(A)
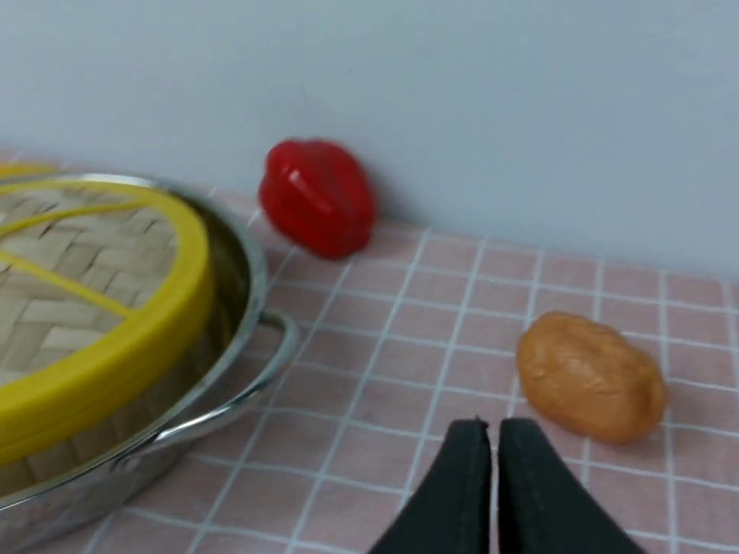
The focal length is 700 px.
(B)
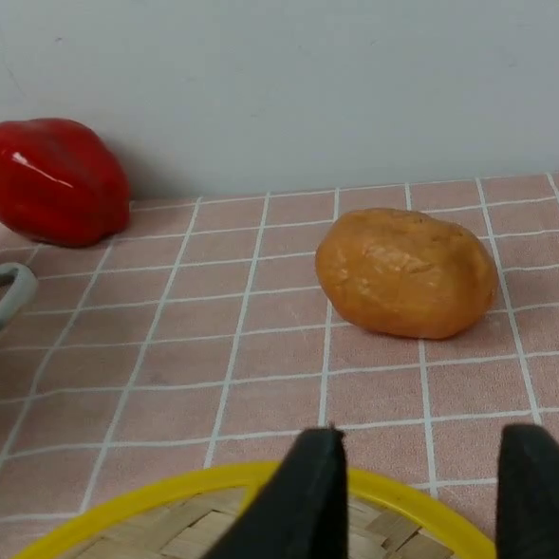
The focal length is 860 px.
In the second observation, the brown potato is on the right.
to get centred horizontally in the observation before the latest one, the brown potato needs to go left.
